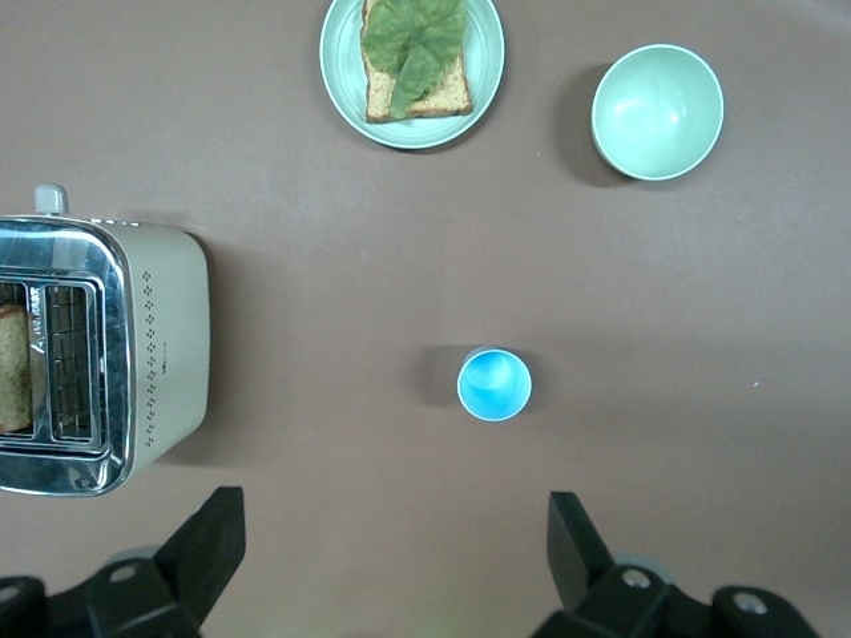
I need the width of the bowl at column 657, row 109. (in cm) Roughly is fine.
13 centimetres
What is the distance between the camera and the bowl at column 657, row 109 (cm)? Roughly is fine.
57 centimetres
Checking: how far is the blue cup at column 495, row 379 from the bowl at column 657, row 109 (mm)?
353 millimetres
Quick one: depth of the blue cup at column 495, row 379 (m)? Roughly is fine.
0.60 metres
